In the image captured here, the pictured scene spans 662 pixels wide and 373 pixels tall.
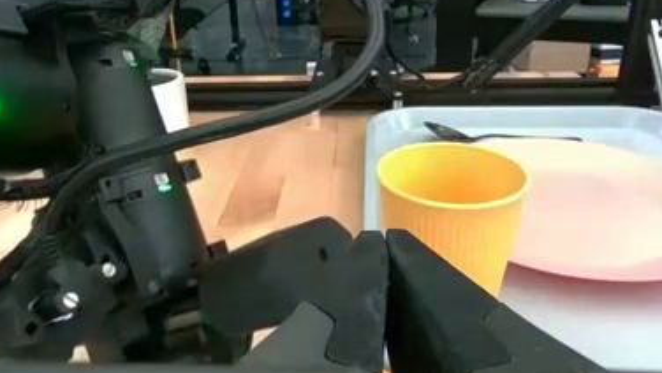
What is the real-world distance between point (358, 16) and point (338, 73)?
9.2 cm

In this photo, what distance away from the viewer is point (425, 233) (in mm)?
280

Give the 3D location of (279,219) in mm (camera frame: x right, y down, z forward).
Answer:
(-43, 27, 478)

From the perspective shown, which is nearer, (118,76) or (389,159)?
(118,76)

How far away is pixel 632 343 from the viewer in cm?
33.3

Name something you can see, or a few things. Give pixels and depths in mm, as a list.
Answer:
- cup (453, 215): 268 mm

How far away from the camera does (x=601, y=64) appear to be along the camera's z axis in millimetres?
911

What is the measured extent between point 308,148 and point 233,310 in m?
0.41

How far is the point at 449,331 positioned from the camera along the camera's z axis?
0.224ft

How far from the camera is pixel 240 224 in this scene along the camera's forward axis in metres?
0.47

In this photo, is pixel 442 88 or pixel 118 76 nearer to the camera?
pixel 118 76

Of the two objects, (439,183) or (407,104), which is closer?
(439,183)

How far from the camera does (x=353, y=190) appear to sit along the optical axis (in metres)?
0.53

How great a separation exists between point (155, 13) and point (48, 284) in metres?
0.12

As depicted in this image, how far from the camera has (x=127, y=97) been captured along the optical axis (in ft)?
0.73

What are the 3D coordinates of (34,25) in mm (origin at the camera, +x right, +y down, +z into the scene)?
(-112, -61, 210)

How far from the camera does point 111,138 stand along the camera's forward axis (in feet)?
0.71

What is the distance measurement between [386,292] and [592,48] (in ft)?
3.48
